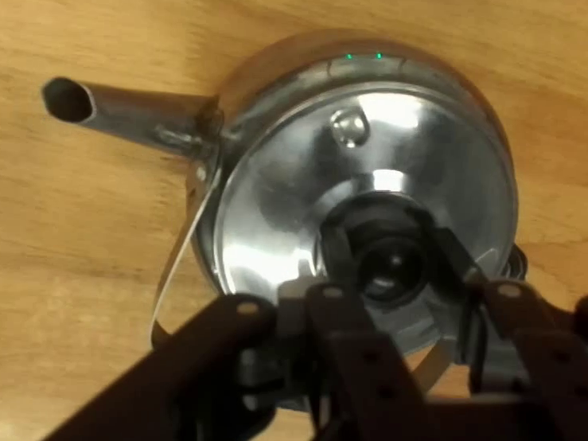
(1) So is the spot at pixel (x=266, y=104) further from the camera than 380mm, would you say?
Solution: nope
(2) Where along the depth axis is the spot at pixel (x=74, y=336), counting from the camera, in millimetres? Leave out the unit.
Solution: 268
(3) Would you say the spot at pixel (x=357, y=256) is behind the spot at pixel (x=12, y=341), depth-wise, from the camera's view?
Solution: nope
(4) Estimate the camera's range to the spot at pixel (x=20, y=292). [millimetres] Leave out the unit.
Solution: 255
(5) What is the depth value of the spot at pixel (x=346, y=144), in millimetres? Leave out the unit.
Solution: 160
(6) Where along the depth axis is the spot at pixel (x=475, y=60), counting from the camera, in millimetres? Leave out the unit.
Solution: 240
